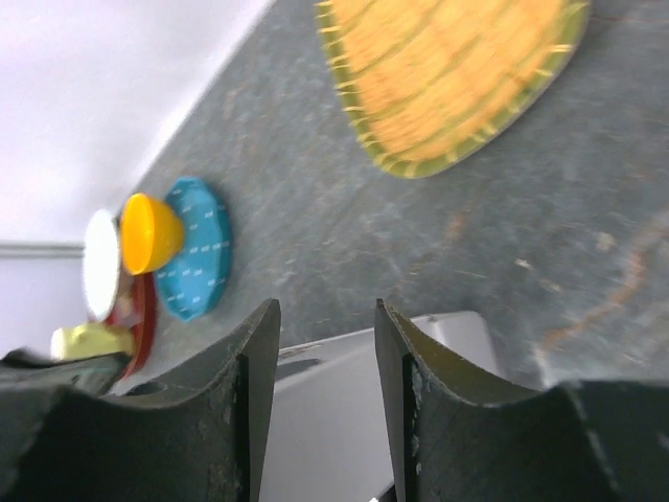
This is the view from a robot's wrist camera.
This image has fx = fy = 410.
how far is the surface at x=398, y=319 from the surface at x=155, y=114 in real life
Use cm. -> 63.2 centimeters
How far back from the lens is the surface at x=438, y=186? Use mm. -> 311 millimeters
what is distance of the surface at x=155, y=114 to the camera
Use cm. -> 62.8 centimeters
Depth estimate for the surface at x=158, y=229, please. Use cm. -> 53.4 centimeters
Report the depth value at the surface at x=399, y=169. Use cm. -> 29.3 centimeters
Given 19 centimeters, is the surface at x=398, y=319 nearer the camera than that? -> yes
